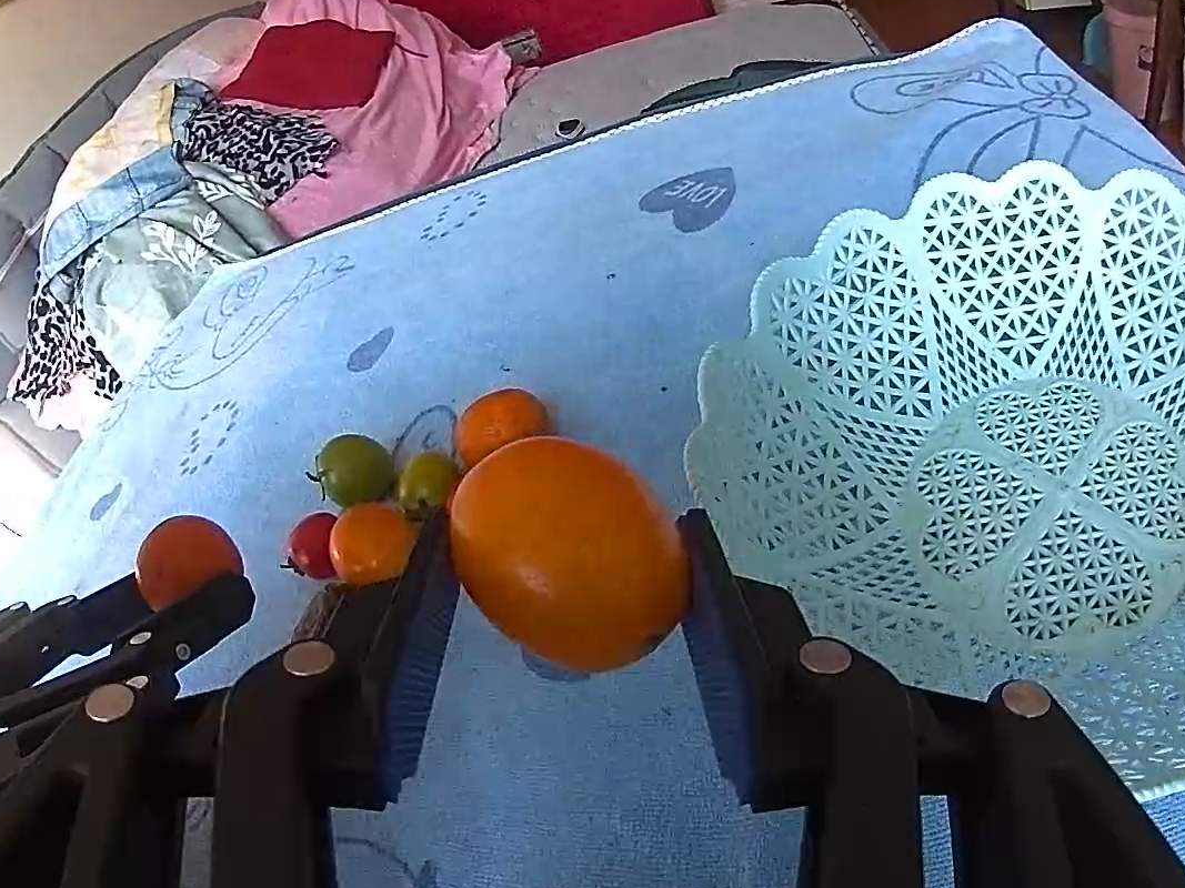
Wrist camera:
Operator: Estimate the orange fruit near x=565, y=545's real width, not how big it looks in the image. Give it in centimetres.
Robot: 4.2 centimeters.
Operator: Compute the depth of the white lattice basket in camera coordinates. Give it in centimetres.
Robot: 18.0 centimeters.
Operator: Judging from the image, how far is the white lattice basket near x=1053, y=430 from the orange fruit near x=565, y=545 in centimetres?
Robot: 17.9 centimeters.
